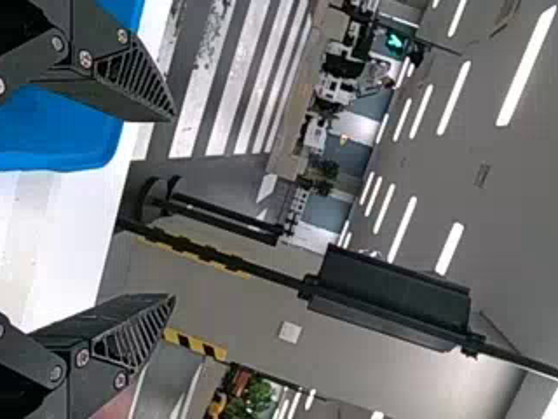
Question: Ranking point [342, 306] and point [494, 395] by distance from the camera, which comes out farther?
Answer: Point [494, 395] lies farther out.

Question: Is the separation between point [412, 191] and the camera under 13 m? Write 1 for yes and 0 for no.
Answer: 1

Question: I need the actual distance from point [485, 16] to point [523, 402], not the on-screen one. Answer in m.
Answer: That's roughly 5.62 m.

Question: What distance separates point [485, 16] from the camera, in m?
Answer: Its depth is about 5.56 m.

Question: Is point [442, 168] in front of point [361, 145], as seen from the camera? Write 1 for yes and 0 for no.
Answer: 1

Question: Give me the direct distance from point [442, 168] to point [342, 306]. Answer in m.
Answer: It's about 4.38 m.

Question: Can you measure point [361, 145] to point [412, 191], in m?
Answer: That's roughly 5.16 m.

Question: distance camera point [523, 402]
Answer in m.
Answer: Depth: 2.21 m.

